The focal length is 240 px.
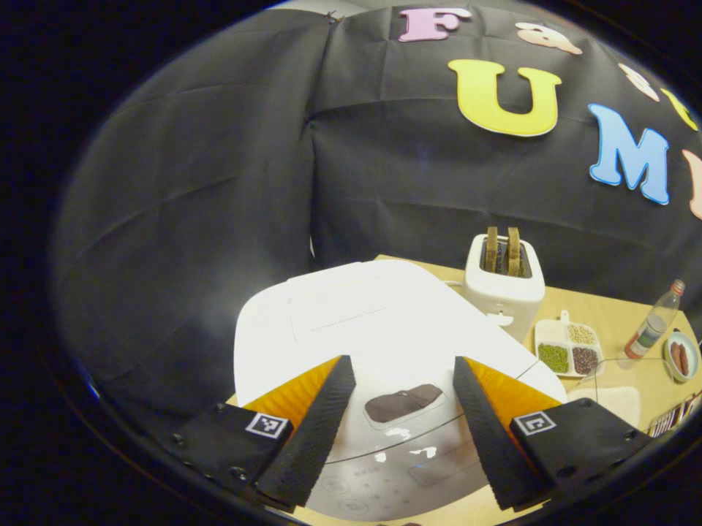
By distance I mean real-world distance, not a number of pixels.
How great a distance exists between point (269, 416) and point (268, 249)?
2.463ft

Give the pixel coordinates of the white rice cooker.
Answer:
(368,329)

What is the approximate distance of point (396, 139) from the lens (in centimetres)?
62.1

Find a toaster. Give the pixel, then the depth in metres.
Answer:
(504, 288), 0.297 metres

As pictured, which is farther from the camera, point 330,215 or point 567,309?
point 330,215

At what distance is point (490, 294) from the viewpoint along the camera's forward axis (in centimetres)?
30.6

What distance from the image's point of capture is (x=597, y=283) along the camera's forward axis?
0.433 meters

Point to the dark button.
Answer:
[404,402]

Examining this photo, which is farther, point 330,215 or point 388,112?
point 330,215

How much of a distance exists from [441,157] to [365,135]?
0.264 metres

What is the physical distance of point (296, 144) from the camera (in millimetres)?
720

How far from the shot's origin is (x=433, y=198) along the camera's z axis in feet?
2.138

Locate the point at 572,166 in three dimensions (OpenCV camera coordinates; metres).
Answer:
(0.589, -0.322, 0.368)

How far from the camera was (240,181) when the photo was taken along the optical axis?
2.105 feet

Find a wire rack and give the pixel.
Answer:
(672, 419)

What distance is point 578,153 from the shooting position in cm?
33.6

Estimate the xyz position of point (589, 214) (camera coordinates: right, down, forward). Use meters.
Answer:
(0.670, -0.171, 0.388)

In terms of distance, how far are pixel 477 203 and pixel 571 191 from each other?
0.304 meters

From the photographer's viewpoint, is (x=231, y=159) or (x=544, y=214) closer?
(x=544, y=214)

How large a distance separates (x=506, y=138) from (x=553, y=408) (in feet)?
2.313

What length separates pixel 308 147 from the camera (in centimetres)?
75.3
